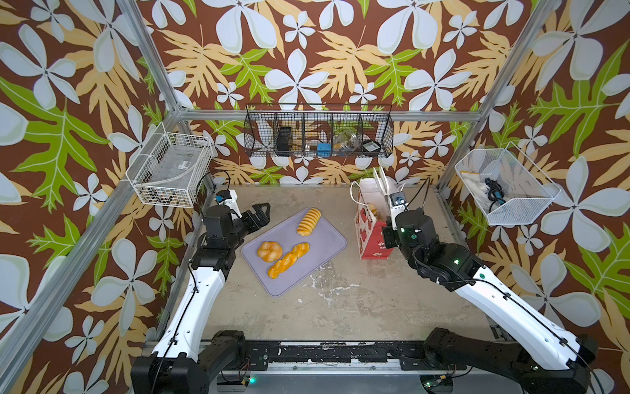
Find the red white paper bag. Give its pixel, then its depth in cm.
(370, 214), 79.5 cm
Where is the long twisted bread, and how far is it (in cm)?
(299, 249), 97.6 cm
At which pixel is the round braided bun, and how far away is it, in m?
(268, 251), 0.959 m
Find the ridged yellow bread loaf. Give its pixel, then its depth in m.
(306, 225), 1.032 m
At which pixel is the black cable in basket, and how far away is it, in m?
(495, 193), 0.827 m
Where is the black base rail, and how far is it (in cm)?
(235, 354), 64.2 cm
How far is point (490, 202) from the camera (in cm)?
82.6
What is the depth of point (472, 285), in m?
0.437
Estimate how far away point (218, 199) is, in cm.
66.4
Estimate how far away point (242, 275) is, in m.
0.934
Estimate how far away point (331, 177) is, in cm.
124.3
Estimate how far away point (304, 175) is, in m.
1.233
